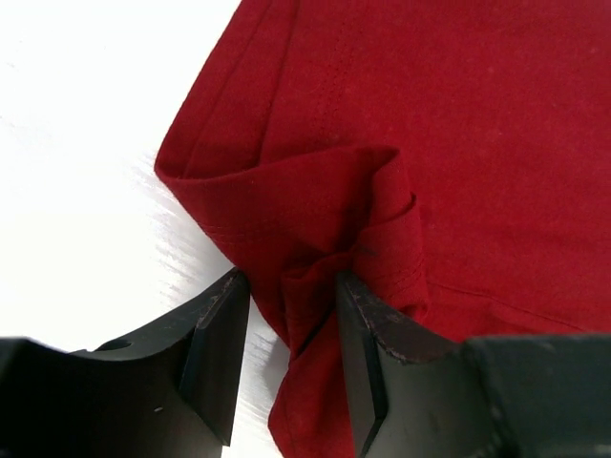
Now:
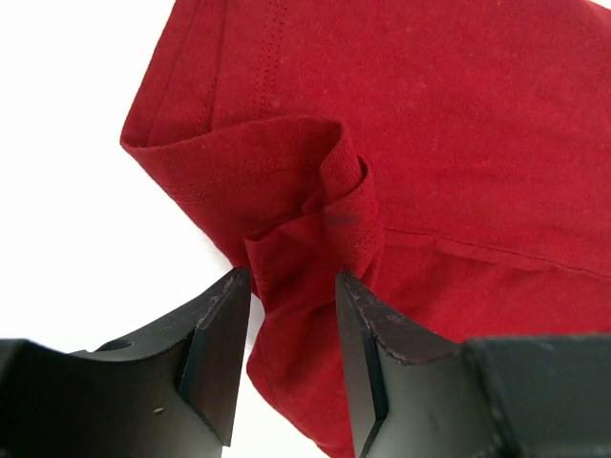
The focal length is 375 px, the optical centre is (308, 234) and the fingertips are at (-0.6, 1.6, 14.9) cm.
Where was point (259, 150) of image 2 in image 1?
[310, 186]
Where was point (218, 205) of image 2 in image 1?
[258, 246]
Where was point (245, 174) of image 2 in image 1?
[294, 213]
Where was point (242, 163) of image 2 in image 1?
[292, 201]
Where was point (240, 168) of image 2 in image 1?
[288, 206]
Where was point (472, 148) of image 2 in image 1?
[540, 206]
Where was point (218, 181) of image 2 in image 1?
[263, 221]
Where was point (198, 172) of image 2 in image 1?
[241, 209]
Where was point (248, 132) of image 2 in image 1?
[301, 165]
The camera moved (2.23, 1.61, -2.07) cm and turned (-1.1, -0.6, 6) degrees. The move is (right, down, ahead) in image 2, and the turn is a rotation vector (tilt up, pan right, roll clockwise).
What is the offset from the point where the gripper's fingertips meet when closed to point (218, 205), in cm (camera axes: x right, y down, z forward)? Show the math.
Match in image 1: (258, 246)
Lens distortion: small
With the camera's turn undone = (258, 246) rotated by (1.1, 0.6, -6) degrees = (263, 244)
Shift in x = 263 - 218 = 45 px
Pixels from centre = 263 - 308 = -45 px
Depth = (focal length · move right - pixels from centre · move ahead) / shift = (375 · 2.23 - (-45) · (-2.07)) / 45 = (836.25 - 93.15) / 45 = 743.1 / 45 = 16.5 cm
Right of the camera = (x - centre x) · depth / focal length = (218 - 308) · 16.5 / 375 = -4.0 cm
Down from the camera = (y - centre y) · depth / focal length = (205 - 234) · 16.5 / 375 = -1.3 cm
Offset = (right, down, depth) - fingertips = (-4.0, -1.3, 16.5) - (-0.6, 1.6, 14.9) = (-3.4, -2.9, 1.6) cm
Would closing now pinch that exact spot? no
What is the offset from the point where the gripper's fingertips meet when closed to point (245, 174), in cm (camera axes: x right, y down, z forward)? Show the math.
Match in image 1: (294, 213)
Lens distortion: small
With the camera's turn undone = (294, 213) rotated by (1.1, 0.6, -6) degrees = (295, 207)
Shift in x = 295 - 245 = 50 px
Pixels from centre = 295 - 308 = -13 px
Depth = (focal length · move right - pixels from centre · move ahead) / shift = (375 · 2.23 - (-13) · (-2.07)) / 50 = (836.25 - 26.91) / 50 = 809.34 / 50 = 16.2 cm
Right of the camera = (x - centre x) · depth / focal length = (245 - 308) · 16.2 / 375 = -2.7 cm
Down from the camera = (y - centre y) · depth / focal length = (174 - 234) · 16.2 / 375 = -2.6 cm
Offset = (right, down, depth) - fingertips = (-2.7, -2.6, 16.2) - (-0.6, 1.6, 14.9) = (-2.1, -4.2, 1.3) cm
Would closing now pinch that exact spot? no
